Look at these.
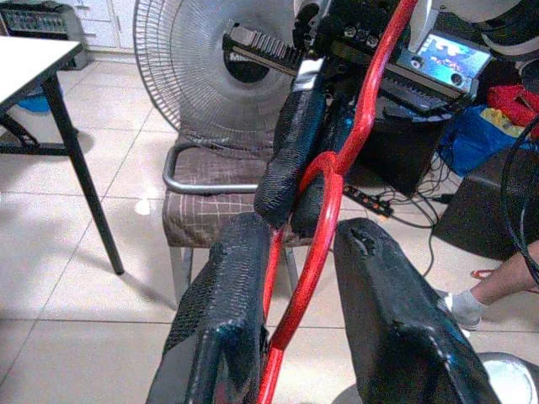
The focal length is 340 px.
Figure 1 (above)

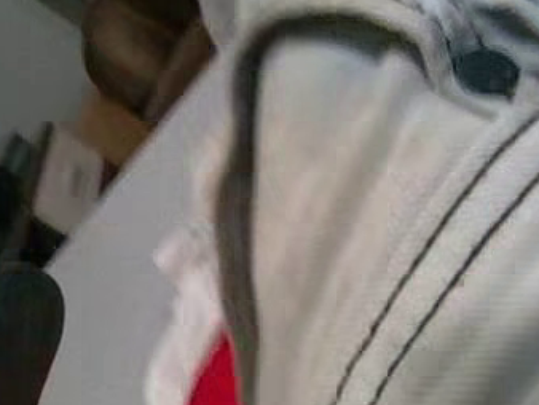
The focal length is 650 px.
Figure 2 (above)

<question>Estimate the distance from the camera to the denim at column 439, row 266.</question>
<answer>2.9 in.</answer>
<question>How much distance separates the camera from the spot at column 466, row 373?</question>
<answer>2.7 in.</answer>
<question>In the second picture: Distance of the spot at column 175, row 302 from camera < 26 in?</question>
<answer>Yes.</answer>
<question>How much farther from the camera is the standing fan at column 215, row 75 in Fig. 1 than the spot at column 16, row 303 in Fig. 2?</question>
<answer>23.9 in.</answer>
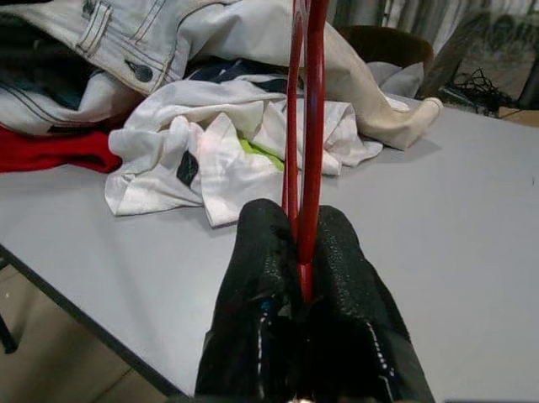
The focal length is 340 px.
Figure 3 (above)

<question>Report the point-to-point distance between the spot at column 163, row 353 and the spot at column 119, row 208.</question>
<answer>5.3 in.</answer>
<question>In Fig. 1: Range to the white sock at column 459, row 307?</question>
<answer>42.9 in.</answer>
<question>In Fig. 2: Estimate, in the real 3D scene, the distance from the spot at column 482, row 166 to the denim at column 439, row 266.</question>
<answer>0.5 in.</answer>
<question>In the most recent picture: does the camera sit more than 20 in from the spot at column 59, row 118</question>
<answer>No.</answer>
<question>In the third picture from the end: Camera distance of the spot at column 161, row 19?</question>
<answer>24.4 in.</answer>
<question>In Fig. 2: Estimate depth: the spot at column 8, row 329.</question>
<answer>3.1 in.</answer>
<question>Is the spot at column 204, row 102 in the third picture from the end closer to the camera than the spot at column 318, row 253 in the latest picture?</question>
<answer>No.</answer>
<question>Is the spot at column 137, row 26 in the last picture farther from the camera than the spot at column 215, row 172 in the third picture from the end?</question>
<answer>No.</answer>
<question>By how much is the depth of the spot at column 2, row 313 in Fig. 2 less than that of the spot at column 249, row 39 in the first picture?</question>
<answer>3.5 in.</answer>
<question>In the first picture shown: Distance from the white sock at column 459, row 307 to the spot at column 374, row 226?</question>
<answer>47.3 in.</answer>
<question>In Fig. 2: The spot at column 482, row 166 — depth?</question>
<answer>3.0 in.</answer>
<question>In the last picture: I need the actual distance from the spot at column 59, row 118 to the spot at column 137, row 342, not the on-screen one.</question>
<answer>9.3 in.</answer>
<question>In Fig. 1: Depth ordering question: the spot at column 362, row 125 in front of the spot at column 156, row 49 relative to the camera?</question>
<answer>Yes.</answer>
